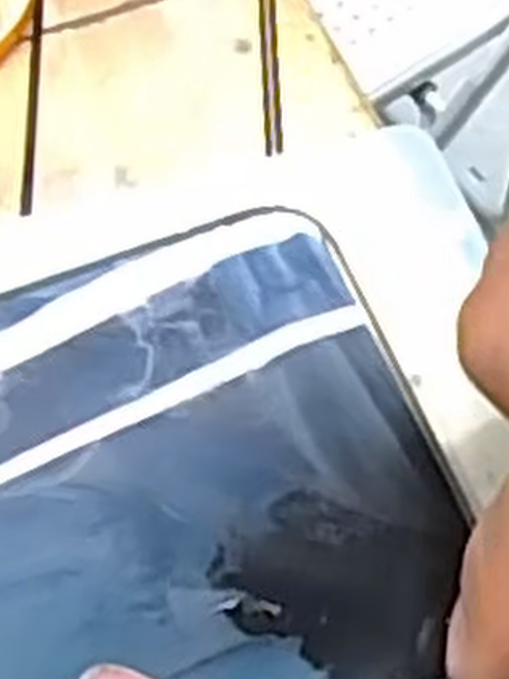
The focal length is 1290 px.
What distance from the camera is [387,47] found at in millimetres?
756

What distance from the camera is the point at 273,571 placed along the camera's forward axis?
0.190 metres

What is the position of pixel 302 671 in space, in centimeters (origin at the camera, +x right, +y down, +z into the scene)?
(0.6, 4.4, 18.4)

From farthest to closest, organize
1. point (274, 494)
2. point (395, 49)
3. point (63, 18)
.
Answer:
1. point (395, 49)
2. point (63, 18)
3. point (274, 494)

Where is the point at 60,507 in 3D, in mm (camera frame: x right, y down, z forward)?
(-28, 24, 189)

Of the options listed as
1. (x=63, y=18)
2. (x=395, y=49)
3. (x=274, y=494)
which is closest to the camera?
(x=274, y=494)

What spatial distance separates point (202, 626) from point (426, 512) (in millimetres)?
37

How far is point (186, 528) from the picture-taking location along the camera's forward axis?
0.191m

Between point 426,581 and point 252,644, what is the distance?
0.026 meters

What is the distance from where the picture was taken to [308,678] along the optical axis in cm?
18.4

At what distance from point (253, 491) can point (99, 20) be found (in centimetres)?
23.5

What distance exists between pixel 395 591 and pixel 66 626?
1.82 inches

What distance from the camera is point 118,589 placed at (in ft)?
0.609

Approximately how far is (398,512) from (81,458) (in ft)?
0.153

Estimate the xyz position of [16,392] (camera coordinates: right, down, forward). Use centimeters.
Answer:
(-3.6, 0.8, 19.5)

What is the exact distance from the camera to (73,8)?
15.35 inches

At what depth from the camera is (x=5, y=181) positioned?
0.366 m

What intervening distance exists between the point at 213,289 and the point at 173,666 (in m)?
0.057

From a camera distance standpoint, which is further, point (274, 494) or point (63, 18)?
point (63, 18)

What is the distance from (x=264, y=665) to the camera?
0.184 m

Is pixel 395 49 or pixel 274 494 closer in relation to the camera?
pixel 274 494

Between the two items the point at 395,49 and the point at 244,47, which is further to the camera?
the point at 395,49

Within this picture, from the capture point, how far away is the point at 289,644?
0.610 feet
